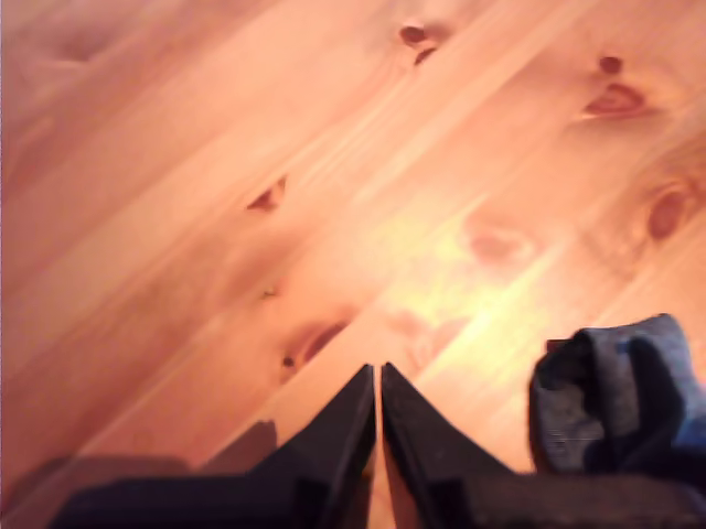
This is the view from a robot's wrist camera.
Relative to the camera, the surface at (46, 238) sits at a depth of 0.29 metres.
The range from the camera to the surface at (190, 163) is 0.30 metres.
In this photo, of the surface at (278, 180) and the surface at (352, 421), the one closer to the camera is the surface at (352, 421).
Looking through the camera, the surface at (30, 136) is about 0.30 metres away.
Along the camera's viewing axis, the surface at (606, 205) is 0.30 metres out.
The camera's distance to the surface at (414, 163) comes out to 0.30 metres.
